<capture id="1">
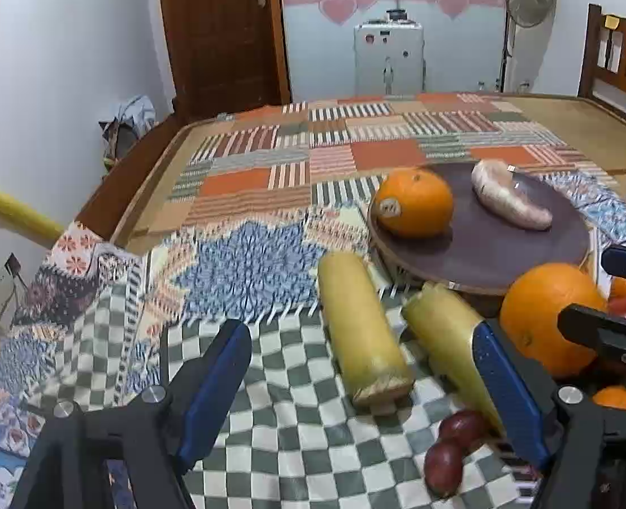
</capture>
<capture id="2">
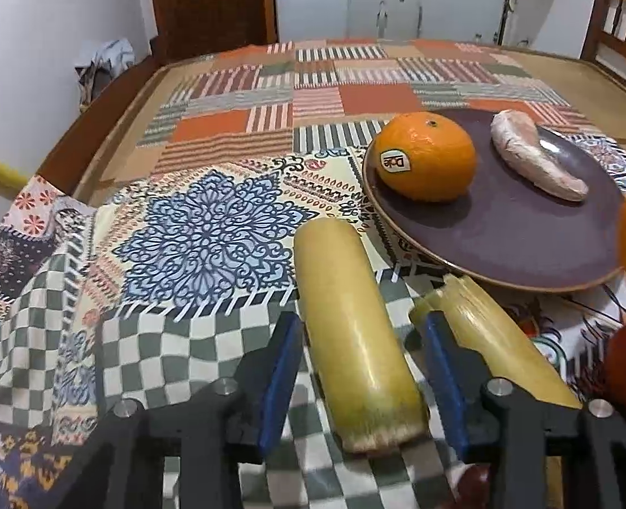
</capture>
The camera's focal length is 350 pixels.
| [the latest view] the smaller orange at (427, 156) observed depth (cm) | 17 |
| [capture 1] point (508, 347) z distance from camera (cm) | 8 |
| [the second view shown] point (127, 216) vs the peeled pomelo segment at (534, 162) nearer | peeled pomelo segment at (534, 162) |
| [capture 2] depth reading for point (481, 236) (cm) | 19 |
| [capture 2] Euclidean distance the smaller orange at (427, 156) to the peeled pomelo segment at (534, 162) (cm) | 9 |
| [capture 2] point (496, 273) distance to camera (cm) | 15 |
